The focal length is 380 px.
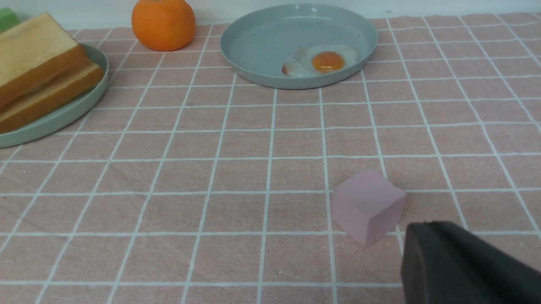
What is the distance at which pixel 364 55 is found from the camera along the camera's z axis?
1.447 ft

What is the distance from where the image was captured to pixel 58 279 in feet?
0.852

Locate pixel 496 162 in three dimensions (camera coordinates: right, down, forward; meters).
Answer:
(0.176, 0.003, 0.312)

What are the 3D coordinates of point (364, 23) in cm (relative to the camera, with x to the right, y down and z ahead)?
(10.5, -16.8, 47.5)

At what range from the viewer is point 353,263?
0.253 metres

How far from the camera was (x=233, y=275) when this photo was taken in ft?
0.831

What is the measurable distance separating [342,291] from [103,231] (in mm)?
179

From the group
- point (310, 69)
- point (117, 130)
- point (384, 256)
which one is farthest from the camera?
point (310, 69)

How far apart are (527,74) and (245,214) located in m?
0.332

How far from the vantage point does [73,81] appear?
0.396 m

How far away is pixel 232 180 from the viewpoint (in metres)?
0.317

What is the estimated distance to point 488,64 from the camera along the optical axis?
1.377ft

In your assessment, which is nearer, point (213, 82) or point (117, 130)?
point (117, 130)

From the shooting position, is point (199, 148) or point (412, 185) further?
point (199, 148)

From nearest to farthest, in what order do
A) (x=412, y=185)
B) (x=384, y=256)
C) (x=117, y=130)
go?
(x=384, y=256) < (x=412, y=185) < (x=117, y=130)

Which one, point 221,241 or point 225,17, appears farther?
point 225,17

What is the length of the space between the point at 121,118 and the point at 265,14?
0.792 ft

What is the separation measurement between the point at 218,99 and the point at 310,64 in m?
0.110

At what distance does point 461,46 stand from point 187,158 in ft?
1.128

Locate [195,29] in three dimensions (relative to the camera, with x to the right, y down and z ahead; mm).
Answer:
(-107, -166, 491)

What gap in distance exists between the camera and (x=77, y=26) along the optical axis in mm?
555

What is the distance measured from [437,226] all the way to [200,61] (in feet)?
1.345

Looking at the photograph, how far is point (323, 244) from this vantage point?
0.870ft
